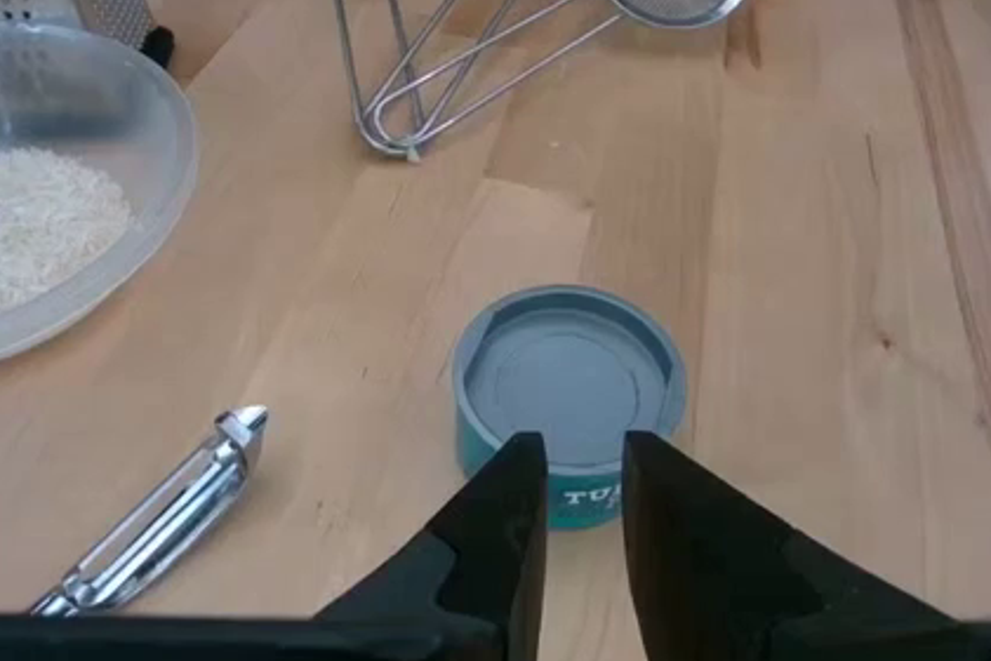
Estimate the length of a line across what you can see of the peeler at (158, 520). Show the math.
Actual size ≈ 1.8 cm
Endpoints: (139, 501), (187, 549)
Size in pixels = √((187 − 139)² + (549 − 501)²) = 68 px
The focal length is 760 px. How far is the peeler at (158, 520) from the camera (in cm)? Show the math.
Distance from the camera = focal length × actual size ÷ size in pixels = 760 × 1.8 ÷ 68 = 20.1 cm
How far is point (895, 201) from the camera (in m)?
0.322
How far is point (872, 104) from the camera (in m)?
0.368
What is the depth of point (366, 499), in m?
0.219
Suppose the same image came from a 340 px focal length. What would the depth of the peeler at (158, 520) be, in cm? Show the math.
Distance from the camera = focal length × actual size ÷ size in pixels = 340 × 1.8 ÷ 68 = 9.0 cm
